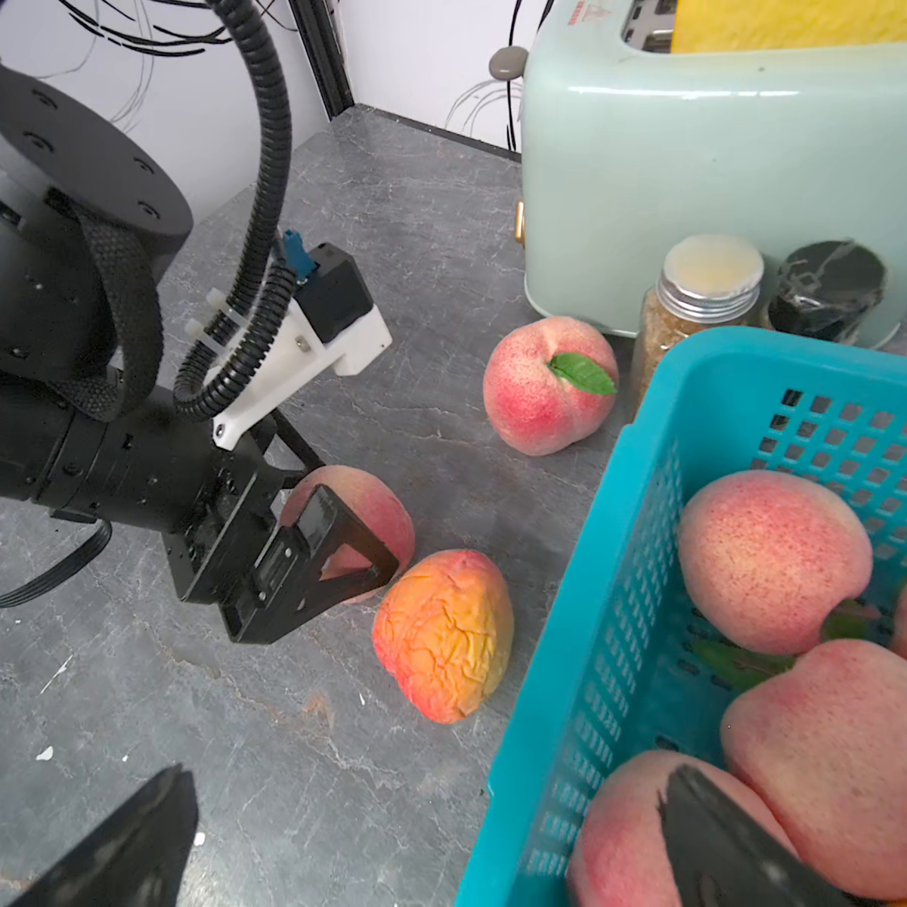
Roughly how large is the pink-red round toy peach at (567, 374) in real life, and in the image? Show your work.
Actual size ≈ 7.7 cm
Edges: (487, 414), (612, 352)
Apparent size = √((612 − 487)² + (414 − 352)²) = 140 px
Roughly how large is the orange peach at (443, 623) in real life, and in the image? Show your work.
Actual size ≈ 6.6 cm
Edges: (404, 574), (496, 687)
Apparent size = √((496 − 404)² + (687 − 574)²) = 146 px
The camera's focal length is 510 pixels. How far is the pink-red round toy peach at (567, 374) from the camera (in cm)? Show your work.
Depth = focal length × actual size ÷ apparent size = 510 × 7.7 ÷ 140 = 28.1 cm
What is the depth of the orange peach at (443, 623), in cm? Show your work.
Depth = focal length × actual size ÷ apparent size = 510 × 6.6 ÷ 146 = 23.1 cm
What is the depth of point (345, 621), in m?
0.306
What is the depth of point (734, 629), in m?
0.218
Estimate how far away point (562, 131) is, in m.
0.265
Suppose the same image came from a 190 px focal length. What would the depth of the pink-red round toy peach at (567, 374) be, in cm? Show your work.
Depth = focal length × actual size ÷ apparent size = 190 × 7.7 ÷ 140 = 10.4 cm
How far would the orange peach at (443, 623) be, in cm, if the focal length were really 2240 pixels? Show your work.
Depth = focal length × actual size ÷ apparent size = 2240 × 6.6 ÷ 146 = 101.3 cm
